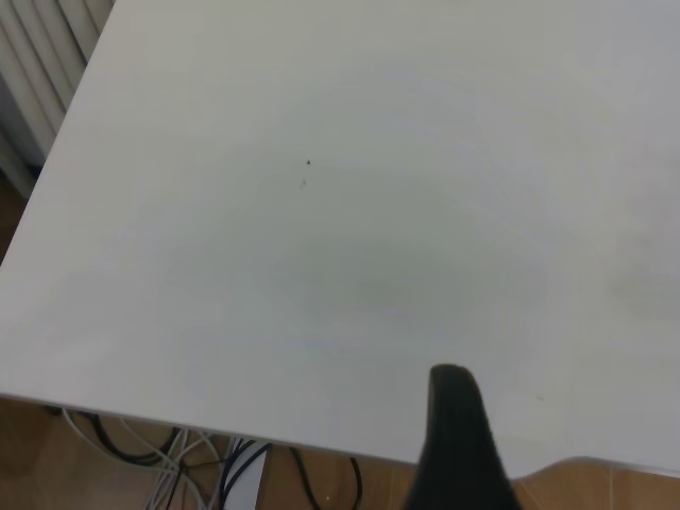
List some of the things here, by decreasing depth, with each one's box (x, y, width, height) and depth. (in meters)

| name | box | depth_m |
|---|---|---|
| black cable | [84, 413, 96, 53] | 1.641 |
| black cable | [219, 440, 36, 69] | 1.597 |
| white radiator | [0, 0, 115, 197] | 0.940 |

